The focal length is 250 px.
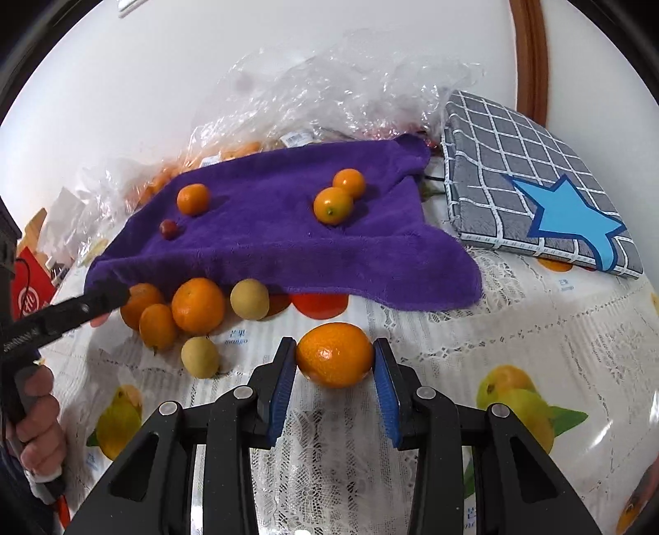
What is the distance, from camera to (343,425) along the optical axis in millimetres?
111

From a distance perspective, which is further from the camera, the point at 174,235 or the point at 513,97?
the point at 513,97

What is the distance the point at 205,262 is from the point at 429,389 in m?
0.157

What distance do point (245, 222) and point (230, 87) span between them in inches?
12.18

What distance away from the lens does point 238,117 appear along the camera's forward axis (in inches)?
14.22

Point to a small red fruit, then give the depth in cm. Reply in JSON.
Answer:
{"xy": [167, 229], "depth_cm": 24.0}

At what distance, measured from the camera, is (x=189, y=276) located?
0.169m

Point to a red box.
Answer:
(31,283)

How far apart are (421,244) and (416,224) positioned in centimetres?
1.8

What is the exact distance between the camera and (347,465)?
3.75 inches

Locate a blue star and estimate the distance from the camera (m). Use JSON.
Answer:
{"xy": [536, 192], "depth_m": 0.193}

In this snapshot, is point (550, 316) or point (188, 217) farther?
point (188, 217)

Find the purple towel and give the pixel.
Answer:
(267, 238)

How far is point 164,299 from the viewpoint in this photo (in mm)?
183

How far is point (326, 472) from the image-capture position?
0.307ft

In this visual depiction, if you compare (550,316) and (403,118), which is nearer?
(550,316)

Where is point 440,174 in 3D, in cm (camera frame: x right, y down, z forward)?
(13.0, -12.9, 27.2)

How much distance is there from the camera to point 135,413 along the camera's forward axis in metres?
0.115

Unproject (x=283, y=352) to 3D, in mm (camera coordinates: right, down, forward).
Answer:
(-21, 30, 101)

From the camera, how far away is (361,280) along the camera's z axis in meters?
0.154

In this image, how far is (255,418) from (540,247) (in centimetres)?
21.5
